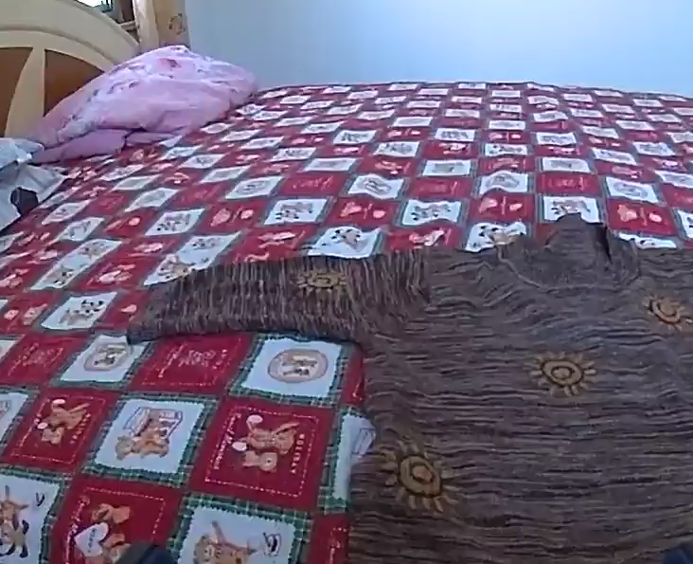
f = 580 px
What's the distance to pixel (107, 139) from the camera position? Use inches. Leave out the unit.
51.1

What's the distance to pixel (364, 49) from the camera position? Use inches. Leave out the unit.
94.1

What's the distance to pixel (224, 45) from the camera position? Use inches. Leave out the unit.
97.2

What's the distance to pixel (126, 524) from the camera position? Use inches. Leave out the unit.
13.8

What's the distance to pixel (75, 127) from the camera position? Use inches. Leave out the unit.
51.4

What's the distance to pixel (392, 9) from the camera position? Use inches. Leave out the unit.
90.1

